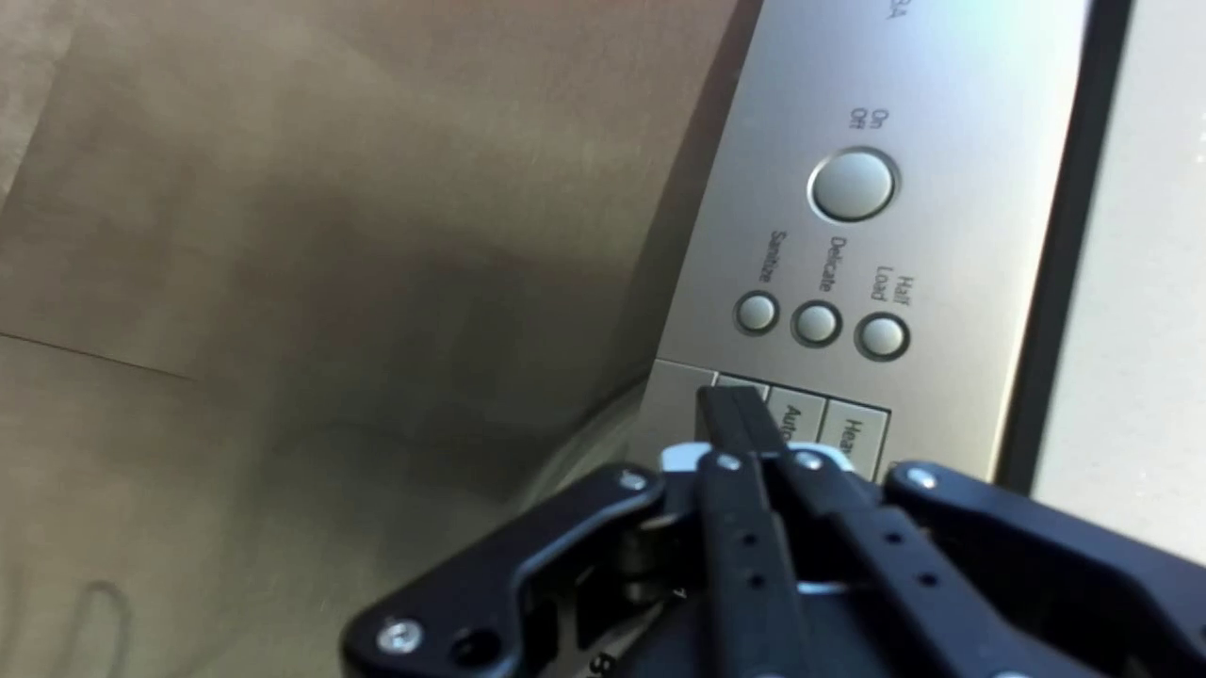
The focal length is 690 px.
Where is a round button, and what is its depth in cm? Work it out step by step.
Pixel: (881, 330)
Edge pixels: (883, 314), (883, 360)
Apparent span = 360 - 314 = 46 px
Real span ≈ 1.2 cm
Distance = focal length · real span / apparent span = 690 · 1.2 / 46 = 18.0 cm
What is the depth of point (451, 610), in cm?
8.9
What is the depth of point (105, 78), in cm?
52.5
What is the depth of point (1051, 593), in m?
0.102
